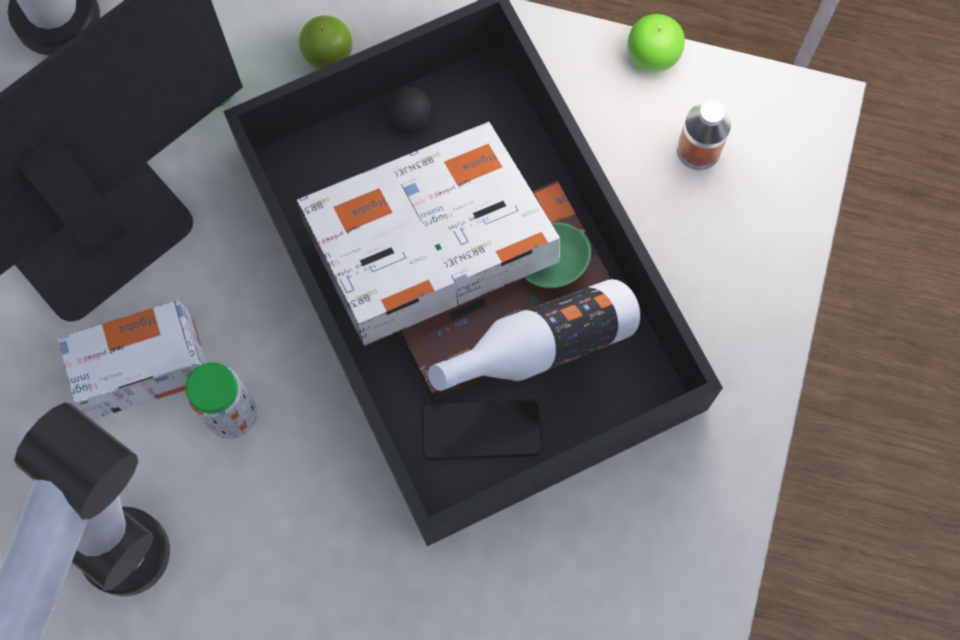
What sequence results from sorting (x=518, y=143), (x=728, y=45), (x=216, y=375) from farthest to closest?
(x=728, y=45)
(x=518, y=143)
(x=216, y=375)

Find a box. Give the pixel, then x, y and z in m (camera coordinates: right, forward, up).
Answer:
(428, 232), at (-0.064, 1.754, 0.109)

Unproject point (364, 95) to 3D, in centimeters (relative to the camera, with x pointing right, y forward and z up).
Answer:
(-15.7, 191.6, 30.5)

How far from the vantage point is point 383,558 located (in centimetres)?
176.0

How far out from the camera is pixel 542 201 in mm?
1840

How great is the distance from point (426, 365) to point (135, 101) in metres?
0.478

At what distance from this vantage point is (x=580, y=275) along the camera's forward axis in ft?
5.813

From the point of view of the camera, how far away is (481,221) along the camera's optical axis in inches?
69.24

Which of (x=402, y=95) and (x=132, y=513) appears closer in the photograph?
(x=132, y=513)

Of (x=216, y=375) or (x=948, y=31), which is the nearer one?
(x=216, y=375)

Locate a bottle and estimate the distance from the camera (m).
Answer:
(703, 135), 1.820 m

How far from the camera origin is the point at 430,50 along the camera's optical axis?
1.885m

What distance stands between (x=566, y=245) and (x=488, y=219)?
0.386ft

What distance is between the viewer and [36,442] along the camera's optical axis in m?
1.385

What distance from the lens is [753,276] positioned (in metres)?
1.866

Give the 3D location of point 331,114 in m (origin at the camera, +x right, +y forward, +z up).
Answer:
(-0.203, 1.922, 0.280)

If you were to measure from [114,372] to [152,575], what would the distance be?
0.253 meters

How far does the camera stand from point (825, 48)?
281.8 centimetres

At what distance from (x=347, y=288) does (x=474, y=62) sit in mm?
424
